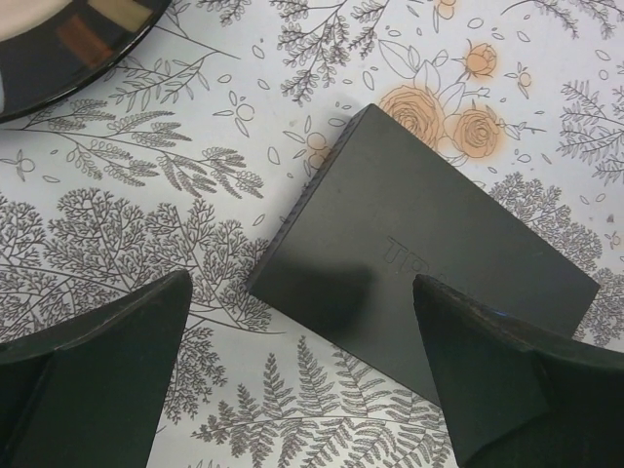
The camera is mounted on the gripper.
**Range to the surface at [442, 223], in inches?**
About 7.0 inches.

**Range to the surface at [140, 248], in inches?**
About 6.9 inches.

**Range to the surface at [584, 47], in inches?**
About 8.7 inches.

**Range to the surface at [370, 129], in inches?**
About 6.6 inches.

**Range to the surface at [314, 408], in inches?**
About 7.7 inches.

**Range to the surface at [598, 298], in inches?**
About 9.2 inches.

